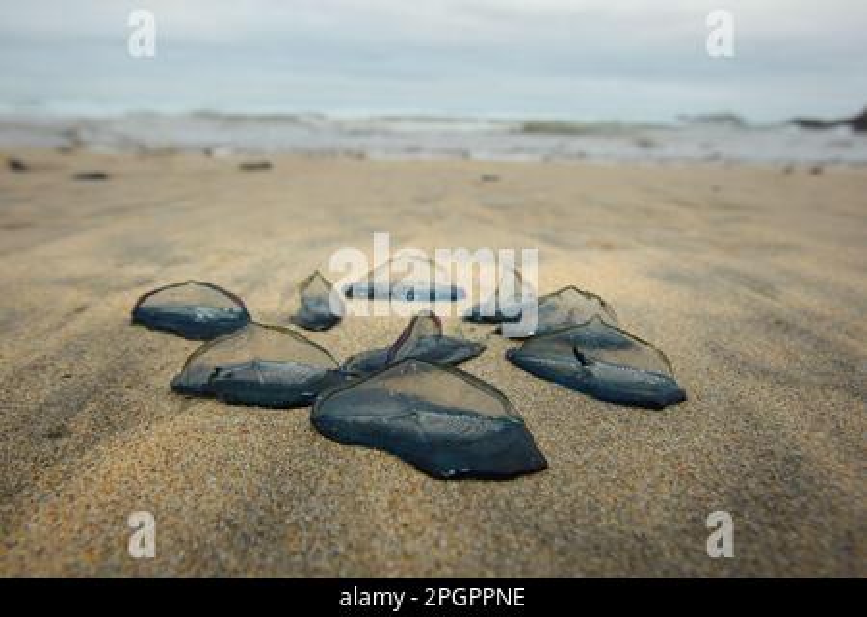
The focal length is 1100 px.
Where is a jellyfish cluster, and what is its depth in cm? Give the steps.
Location: (411, 367)
Edges: (133, 321), (684, 394)
Span in the image = √((684 − 133)² + (394 − 321)²) = 556 px
Actual span ≈ 18.5 cm
Depth = focal length × actual span ÷ span in the image = 1100 × 18.5 ÷ 556 = 36.6 cm
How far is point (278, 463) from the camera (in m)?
0.319
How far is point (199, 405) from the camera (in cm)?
35.3
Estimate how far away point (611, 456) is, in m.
0.327
